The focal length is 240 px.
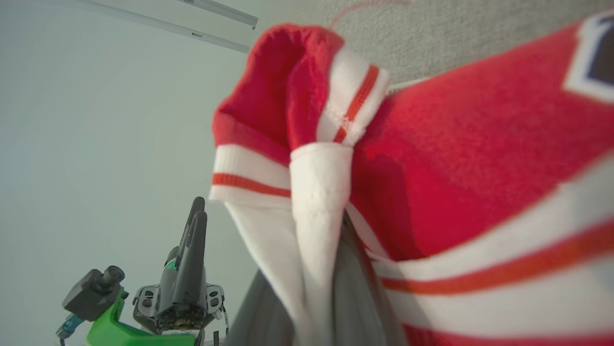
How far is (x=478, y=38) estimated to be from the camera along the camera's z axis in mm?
111

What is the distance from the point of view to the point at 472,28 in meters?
0.11

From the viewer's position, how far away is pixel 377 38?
0.570 feet

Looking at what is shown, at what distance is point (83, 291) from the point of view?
19.0 cm

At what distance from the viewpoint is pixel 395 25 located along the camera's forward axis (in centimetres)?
15.9

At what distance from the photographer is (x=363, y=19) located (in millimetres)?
191

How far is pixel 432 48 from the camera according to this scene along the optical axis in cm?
13.2

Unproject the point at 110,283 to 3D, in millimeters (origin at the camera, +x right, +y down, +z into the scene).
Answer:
(-172, 98, 200)

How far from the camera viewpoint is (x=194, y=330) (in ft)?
0.66

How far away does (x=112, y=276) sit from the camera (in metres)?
0.20
